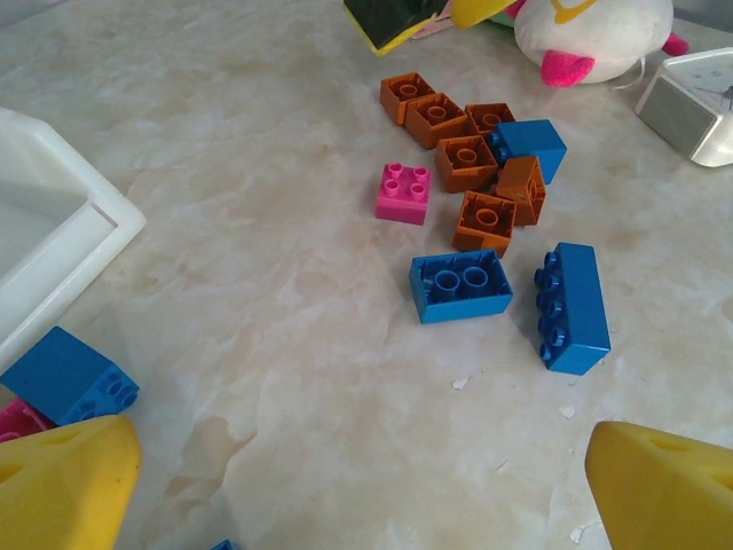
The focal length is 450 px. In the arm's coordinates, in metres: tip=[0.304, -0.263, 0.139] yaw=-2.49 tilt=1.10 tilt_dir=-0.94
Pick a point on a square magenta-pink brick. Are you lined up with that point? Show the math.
Square magenta-pink brick: at (403, 190)
Going straight down, the gripper lands at: (349, 531)
Error right in the picture ≈ 0.029 m
Error up in the picture ≈ 0.186 m
Picture right, in the arm's axes = (cos(yaw), sin(yaw)) = (cos(-2.49), sin(-2.49)) = (-0.795, -0.606)
Picture up, in the arm's axes = (-sin(yaw), cos(yaw)) = (0.606, -0.795)
Move = error right * picture right + error up * picture up = 0.029 * (-0.795, -0.606) + 0.186 * (0.606, -0.795) = (0.090, -0.165) m
New position = tip + move = (0.304, -0.263) + (0.090, -0.165) = (0.394, -0.428) m
Length of the move = sqrt(0.090^2 + (-0.165)^2) = 0.188 m
Lined up (within 0.02 m)? 0.188 >= 0.02, so no
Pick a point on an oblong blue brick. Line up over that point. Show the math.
Oblong blue brick: at (460, 285)
Going straight down, the gripper lands at: (349, 531)
Error right in the picture ≈ 0.057 m
Error up in the picture ≈ 0.116 m
Picture right, in the arm's axes = (cos(yaw), sin(yaw)) = (cos(-2.49), sin(-2.49)) = (-0.795, -0.606)
Picture up, in the arm's axes = (-sin(yaw), cos(yaw)) = (0.606, -0.795)
Move = error right * picture right + error up * picture up = 0.057 * (-0.795, -0.606) + 0.116 * (0.606, -0.795) = (0.025, -0.127) m
New position = tip + move = (0.304, -0.263) + (0.025, -0.127) = (0.329, -0.390) m
Length of the move = sqrt(0.025^2 + (-0.127)^2) = 0.129 m
Lined up already (within 0.02 m)? 0.129 >= 0.02, so no
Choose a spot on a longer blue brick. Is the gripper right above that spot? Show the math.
Longer blue brick: at (572, 307)
Going straight down, the gripper lands at: (349, 531)
Error right in the picture ≈ 0.107 m
Error up in the picture ≈ 0.094 m
Picture right, in the arm's axes = (cos(yaw), sin(yaw)) = (cos(-2.49), sin(-2.49)) = (-0.795, -0.606)
Picture up, in the arm's axes = (-sin(yaw), cos(yaw)) = (0.606, -0.795)
Move = error right * picture right + error up * picture up = 0.107 * (-0.795, -0.606) + 0.094 * (0.606, -0.795) = (-0.028, -0.140) m
New position = tip + move = (0.304, -0.263) + (-0.028, -0.140) = (0.276, -0.403) m
Length of the move = sqrt((-0.028)^2 + (-0.140)^2) = 0.143 m
Lined up (within 0.02 m)? 0.143 >= 0.02, so no
